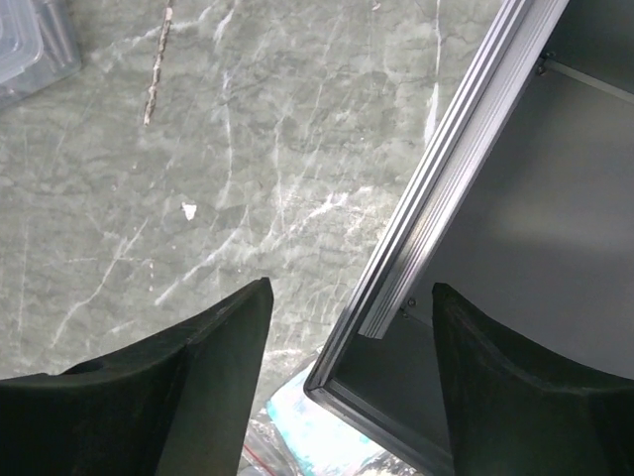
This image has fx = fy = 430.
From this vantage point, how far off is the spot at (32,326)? It's roughly 14 in from the lens.
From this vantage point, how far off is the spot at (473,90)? It's roughly 4 in from the lens.
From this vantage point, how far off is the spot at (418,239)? It's roughly 5 in from the lens.
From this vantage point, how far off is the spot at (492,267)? It's roughly 9 in from the lens.
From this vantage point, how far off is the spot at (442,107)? It's roughly 9 in from the lens.
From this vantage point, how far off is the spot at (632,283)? It's roughly 8 in from the lens.
